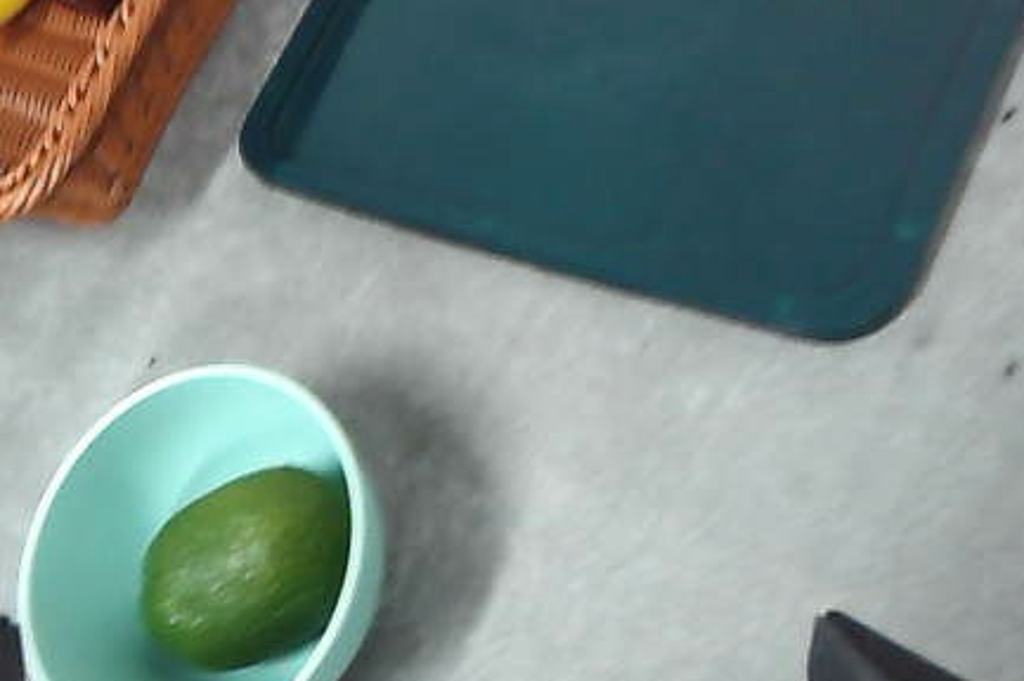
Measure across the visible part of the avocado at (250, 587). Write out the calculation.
Physical size ≈ 5.7 cm
Endpoints: (232, 482), (264, 661)
Size in the image = √((264 - 232)² + (661 - 482)²) = 182 px
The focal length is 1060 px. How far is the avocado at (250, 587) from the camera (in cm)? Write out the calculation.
Distance = focal length · physical size / size in the image = 1060 · 5.7 / 182 = 33.2 cm
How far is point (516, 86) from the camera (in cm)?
40.2
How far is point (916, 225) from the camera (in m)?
0.317
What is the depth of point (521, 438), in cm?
35.1
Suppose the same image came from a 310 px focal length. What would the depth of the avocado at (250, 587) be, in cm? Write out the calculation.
Distance = focal length · physical size / size in the image = 310 · 5.7 / 182 = 9.7 cm
